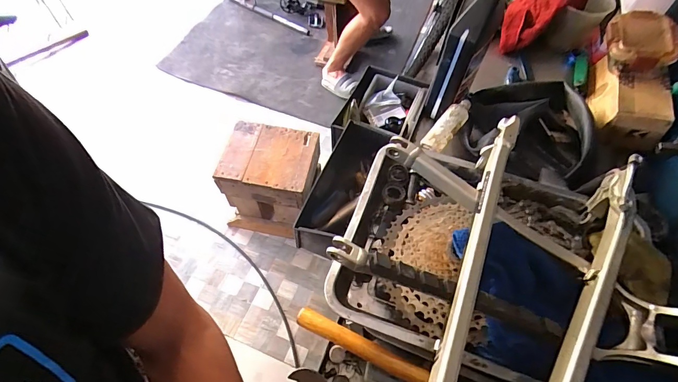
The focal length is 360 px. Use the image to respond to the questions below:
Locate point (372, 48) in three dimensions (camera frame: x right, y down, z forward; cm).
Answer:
(18.9, -81.5, 207.3)

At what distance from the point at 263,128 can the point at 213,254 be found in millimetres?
570

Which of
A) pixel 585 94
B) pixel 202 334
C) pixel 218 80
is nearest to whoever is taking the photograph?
pixel 202 334

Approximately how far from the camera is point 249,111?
1.87 meters

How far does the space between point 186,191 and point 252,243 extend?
0.88 meters

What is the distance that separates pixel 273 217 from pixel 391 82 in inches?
26.41

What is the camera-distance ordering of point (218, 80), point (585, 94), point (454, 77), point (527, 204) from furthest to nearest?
1. point (218, 80)
2. point (585, 94)
3. point (454, 77)
4. point (527, 204)

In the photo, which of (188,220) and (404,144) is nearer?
(404,144)

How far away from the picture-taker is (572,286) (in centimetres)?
41.0

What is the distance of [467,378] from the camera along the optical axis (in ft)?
1.44

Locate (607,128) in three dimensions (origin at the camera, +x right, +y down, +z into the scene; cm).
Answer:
(47.7, -11.2, 64.6)

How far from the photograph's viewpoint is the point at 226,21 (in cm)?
219.9

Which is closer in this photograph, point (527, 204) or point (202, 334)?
point (202, 334)

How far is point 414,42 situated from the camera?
6.850ft

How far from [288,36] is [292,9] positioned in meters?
0.21

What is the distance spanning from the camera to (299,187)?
1.15 m

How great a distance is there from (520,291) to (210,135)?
188.9cm

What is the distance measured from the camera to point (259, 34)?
6.827 ft

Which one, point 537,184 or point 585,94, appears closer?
point 537,184

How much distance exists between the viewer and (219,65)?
1982mm

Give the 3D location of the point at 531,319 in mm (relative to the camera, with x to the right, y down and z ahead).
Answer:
(205, 136, 387)

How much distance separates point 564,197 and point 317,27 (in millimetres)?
1904

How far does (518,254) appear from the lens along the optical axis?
1.386ft
